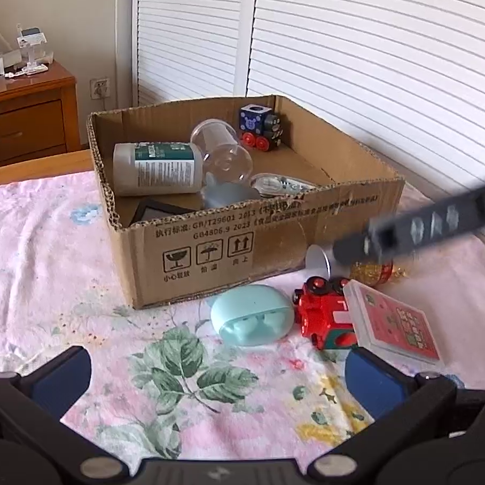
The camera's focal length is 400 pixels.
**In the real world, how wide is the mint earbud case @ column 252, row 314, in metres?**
0.059 metres

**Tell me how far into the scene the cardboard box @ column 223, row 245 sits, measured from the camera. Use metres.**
0.287 metres

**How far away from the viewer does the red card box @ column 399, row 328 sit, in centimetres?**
25.4 centimetres

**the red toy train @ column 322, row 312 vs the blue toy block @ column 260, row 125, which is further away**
the blue toy block

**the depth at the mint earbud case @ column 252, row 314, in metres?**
0.274 metres

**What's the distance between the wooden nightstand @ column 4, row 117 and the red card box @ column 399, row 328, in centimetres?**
113.2 centimetres

